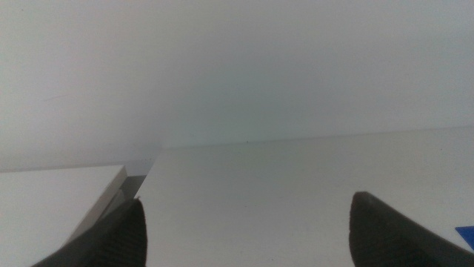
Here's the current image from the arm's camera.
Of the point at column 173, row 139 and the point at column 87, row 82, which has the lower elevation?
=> The point at column 173, row 139.
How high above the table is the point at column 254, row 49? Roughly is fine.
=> Around 180 mm.
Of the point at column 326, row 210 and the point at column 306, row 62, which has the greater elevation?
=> The point at column 306, row 62.
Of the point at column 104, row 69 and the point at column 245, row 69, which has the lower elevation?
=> The point at column 245, row 69.
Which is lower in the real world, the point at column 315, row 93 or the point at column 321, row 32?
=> The point at column 315, row 93.
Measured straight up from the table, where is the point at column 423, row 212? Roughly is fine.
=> Around 0 mm.
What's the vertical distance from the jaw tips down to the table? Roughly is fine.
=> Around 195 mm.
